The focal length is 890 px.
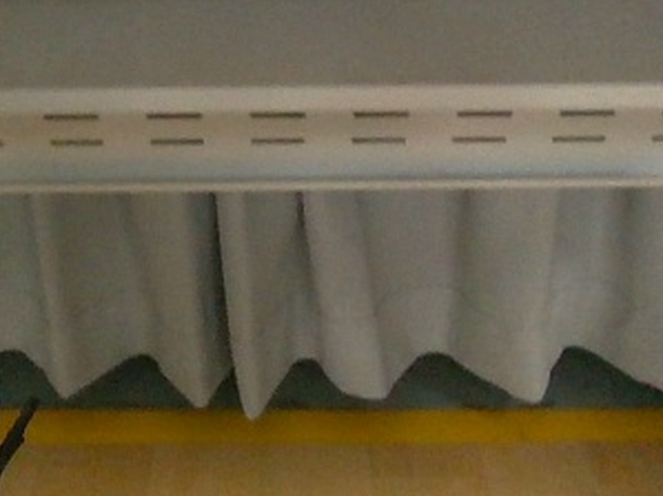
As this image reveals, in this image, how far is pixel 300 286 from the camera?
2.974 ft

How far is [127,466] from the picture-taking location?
89.4cm

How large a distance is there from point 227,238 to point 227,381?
21.0 cm

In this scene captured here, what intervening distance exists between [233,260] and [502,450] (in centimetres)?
34.1

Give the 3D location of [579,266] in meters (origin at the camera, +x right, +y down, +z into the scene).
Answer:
(0.240, 0.017, 0.889)

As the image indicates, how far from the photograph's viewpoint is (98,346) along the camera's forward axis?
92.8 centimetres

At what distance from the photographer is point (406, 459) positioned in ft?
3.033

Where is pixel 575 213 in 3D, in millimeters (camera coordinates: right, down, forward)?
(242, -36, 910)

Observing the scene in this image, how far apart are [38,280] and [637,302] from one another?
598mm

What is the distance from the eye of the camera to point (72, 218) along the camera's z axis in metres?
0.854

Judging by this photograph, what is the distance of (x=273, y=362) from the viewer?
0.922 m

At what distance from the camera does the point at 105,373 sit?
93.4 cm

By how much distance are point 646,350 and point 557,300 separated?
0.117 m

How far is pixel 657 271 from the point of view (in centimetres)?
86.5

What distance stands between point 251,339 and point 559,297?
12.02 inches

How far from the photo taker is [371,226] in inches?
34.97

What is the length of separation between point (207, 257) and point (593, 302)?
384mm

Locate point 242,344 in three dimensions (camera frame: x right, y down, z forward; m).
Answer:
(-0.090, 0.096, 0.898)
